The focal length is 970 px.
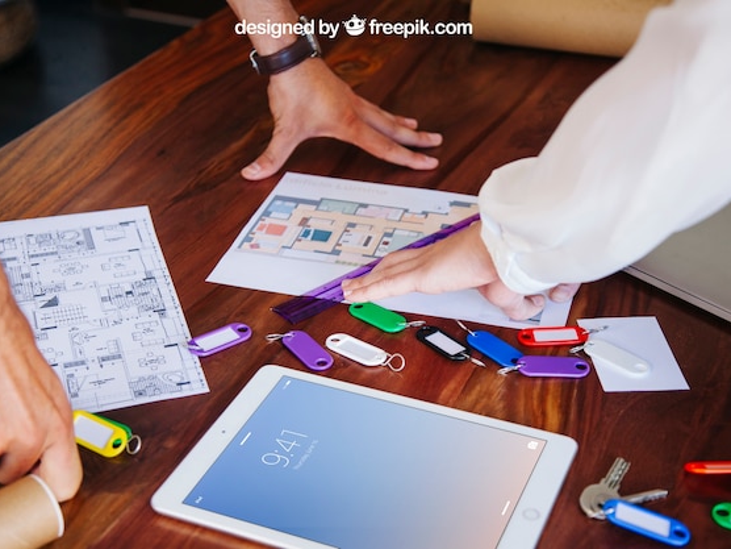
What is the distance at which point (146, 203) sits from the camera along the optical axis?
1.26 meters

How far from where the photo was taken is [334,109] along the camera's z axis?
1384mm

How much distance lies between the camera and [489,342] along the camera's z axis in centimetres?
101

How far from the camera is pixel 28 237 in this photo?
1.19 meters

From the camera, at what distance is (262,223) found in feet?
4.03

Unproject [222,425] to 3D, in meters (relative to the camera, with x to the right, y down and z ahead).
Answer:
(-0.13, 0.14, 0.90)

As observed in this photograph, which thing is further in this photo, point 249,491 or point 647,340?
point 647,340

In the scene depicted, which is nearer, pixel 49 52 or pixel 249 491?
pixel 249 491

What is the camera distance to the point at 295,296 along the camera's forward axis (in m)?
1.09

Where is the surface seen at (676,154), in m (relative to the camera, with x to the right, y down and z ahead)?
(0.25, -0.10, 0.79)

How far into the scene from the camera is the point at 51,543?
799 mm

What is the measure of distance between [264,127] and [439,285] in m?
0.52

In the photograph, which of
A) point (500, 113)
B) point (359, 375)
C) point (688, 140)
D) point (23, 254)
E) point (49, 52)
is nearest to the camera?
point (688, 140)

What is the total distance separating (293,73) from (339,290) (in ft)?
1.40

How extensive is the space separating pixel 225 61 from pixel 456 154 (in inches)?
18.7

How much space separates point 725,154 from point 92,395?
2.05 feet

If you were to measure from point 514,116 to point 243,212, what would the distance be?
1.54 ft

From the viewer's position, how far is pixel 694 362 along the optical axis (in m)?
1.00

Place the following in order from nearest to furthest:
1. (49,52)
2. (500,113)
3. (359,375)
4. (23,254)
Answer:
(359,375) < (23,254) < (500,113) < (49,52)

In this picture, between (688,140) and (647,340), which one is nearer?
(688,140)

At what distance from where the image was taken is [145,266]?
3.74 feet

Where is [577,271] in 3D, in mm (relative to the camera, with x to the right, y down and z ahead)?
(195, -2, 893)

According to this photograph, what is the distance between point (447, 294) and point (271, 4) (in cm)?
58
